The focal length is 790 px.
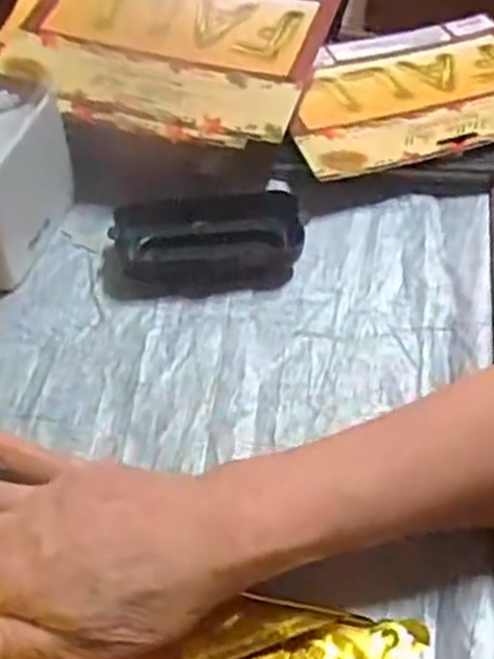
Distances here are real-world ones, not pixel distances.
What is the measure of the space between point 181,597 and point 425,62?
43.0 centimetres

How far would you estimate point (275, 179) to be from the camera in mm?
522

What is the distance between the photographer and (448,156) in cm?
49.7

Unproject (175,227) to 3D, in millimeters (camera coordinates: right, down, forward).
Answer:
(-43, -61, 477)

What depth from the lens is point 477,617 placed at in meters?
0.327

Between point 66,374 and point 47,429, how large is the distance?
34 mm

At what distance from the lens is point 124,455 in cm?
39.9

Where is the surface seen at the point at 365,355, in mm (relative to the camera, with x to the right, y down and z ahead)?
(65, 15, 429)

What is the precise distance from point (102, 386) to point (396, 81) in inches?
11.97

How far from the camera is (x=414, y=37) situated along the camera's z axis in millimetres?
602

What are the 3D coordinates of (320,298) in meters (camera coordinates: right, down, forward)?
(0.042, -0.018, 0.456)

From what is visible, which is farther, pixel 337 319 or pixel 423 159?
pixel 423 159

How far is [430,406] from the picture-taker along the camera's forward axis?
1.053 ft

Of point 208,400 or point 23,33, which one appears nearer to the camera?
point 208,400

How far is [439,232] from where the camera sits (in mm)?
480

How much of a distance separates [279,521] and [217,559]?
28 millimetres

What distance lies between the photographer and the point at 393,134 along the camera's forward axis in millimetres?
512

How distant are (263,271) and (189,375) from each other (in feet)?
0.278

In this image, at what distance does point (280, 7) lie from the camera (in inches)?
20.50

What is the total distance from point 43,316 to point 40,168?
9.8cm
